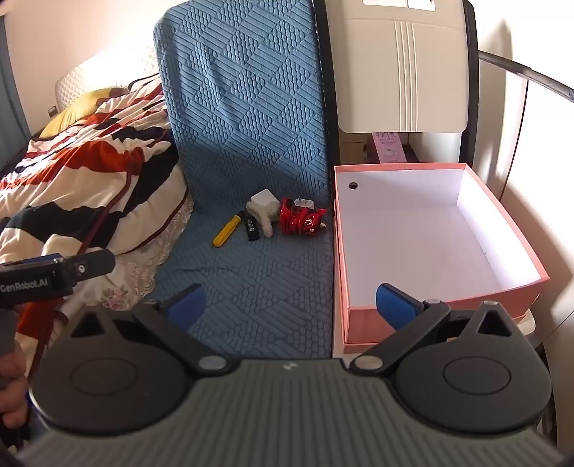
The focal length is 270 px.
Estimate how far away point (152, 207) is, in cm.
51.3
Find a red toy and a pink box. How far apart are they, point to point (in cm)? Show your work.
Red toy: pixel (296, 219), depth ≈ 52.4 cm
Pink box: pixel (425, 229), depth ≈ 51.1 cm
Offset across the image ≈ 27.6 cm
Depth offset = 52.4 - 51.1 = 1.3 cm
Distance = √(offset across the image² + depth offset²) = √(27.6² + 1.3²) = 27.6 cm
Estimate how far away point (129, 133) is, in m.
0.630
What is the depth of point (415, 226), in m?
0.523
